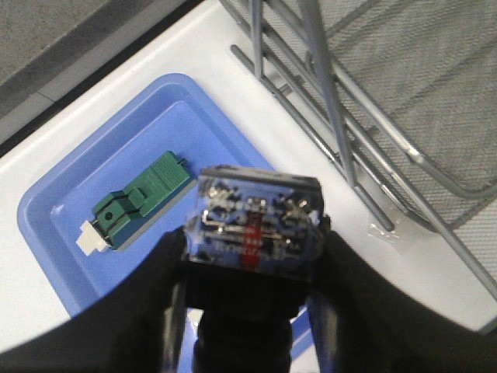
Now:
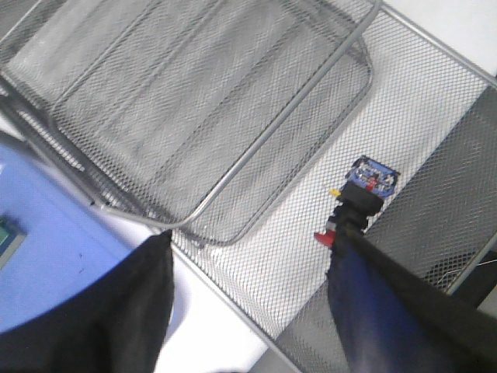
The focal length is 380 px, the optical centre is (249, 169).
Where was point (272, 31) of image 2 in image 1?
out of view
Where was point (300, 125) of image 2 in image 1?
out of view
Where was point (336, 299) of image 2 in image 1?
on the gripper
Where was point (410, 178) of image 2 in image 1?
out of view
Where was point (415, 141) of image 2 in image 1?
out of view
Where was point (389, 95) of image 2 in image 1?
out of view
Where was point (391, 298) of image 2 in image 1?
on the gripper
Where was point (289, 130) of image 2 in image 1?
out of view
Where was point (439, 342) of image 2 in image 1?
on the gripper
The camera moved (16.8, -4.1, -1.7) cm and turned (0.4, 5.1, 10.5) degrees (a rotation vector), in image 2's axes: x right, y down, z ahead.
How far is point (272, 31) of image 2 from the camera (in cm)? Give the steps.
Match in image 1: out of view, so can't triangulate
Depth ≈ 43.2 cm
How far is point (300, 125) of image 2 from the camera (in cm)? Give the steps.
Match in image 1: out of view, so can't triangulate
Depth ≈ 42.4 cm
